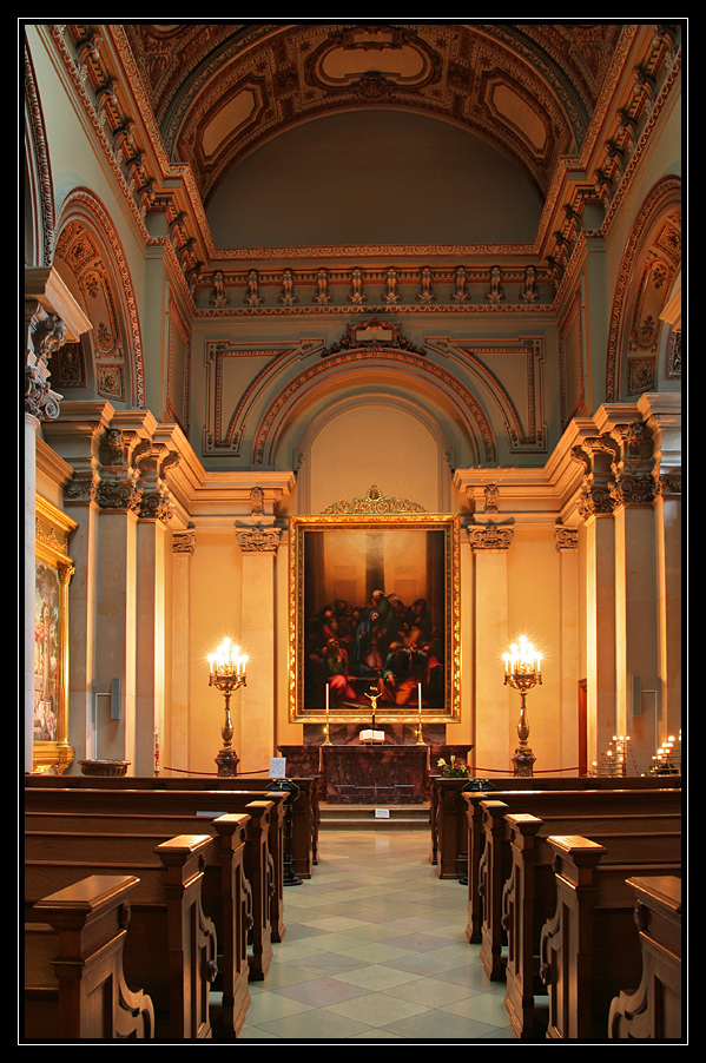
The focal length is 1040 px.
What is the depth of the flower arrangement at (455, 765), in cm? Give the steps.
Edge pixels: (436, 768), (469, 768)
True size ~ 37.6 cm
Size in the image = 469 - 436 = 33 px
Distance from the camera = focal length * true size / size in the image = 1040 * 37.6 / 33 = 1185.0 cm
